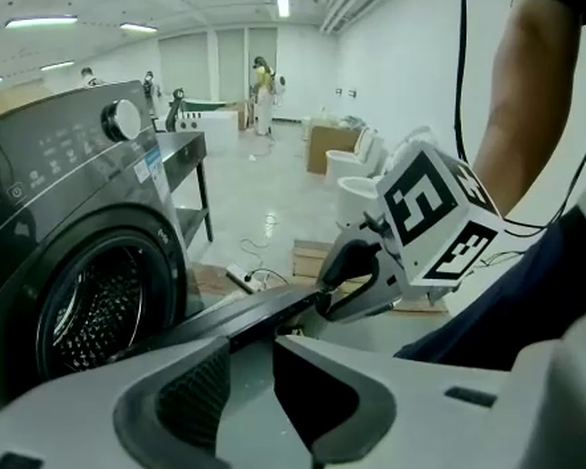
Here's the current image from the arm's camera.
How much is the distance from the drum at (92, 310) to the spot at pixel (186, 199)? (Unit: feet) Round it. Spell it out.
six feet
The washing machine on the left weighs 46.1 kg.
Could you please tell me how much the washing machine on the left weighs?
The washing machine on the left weighs 46.1 kg.
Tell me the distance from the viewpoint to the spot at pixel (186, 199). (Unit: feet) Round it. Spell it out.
six feet
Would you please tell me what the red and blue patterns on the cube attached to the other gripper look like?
The patterns on the cube are black and white, not red and blue, and they look like blocky square markers.
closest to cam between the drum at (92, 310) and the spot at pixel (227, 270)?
the drum at (92, 310)
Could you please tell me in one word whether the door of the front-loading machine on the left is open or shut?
Open
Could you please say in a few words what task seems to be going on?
Handling a washing machine with grippers
